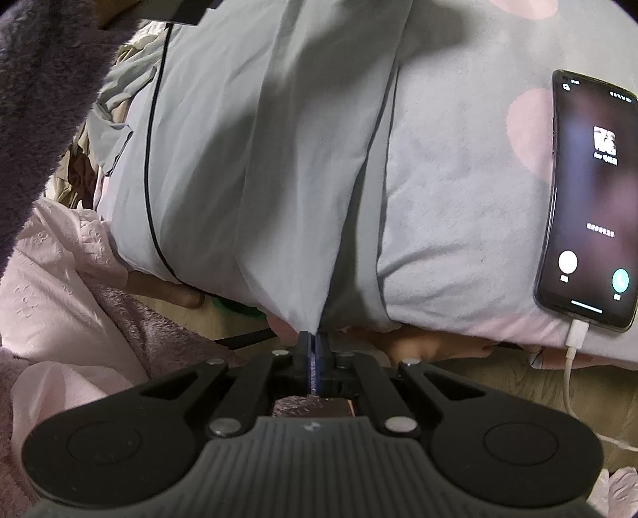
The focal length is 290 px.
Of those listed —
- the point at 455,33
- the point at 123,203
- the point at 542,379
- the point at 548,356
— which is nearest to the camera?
the point at 455,33

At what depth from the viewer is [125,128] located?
422 mm

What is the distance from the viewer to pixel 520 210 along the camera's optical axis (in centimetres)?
14.1

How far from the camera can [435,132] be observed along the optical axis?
0.17 m

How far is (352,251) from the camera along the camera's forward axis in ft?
0.63

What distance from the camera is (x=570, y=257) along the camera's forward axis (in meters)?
0.12

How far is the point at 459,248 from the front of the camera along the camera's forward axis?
0.16 metres

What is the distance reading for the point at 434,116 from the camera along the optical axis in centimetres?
17.0

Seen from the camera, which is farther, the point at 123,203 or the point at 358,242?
the point at 123,203

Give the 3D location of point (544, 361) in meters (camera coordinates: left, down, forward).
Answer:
(-0.241, 0.097, 0.235)

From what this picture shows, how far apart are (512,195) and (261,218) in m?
0.18

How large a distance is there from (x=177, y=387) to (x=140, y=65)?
23.22 inches

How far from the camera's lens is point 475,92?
15.4cm

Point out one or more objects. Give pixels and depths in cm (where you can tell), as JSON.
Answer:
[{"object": "grey garment", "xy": [255, 159], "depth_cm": 23.7}, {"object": "phone", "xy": [586, 199]}, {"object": "fuzzy purple sleeve", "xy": [43, 99]}, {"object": "white charging cable", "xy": [570, 366]}]

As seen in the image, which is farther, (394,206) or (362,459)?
(394,206)

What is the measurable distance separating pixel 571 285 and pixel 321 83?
22.9cm

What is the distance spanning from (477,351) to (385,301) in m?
0.17

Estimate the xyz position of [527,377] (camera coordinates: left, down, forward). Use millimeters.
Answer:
(-463, 236, 497)
